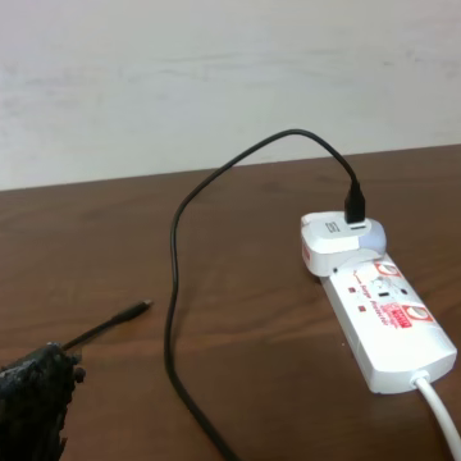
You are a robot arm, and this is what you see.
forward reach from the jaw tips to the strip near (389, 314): 0.180 m.
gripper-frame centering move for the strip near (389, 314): 0.089 m right; 0.113 m down.
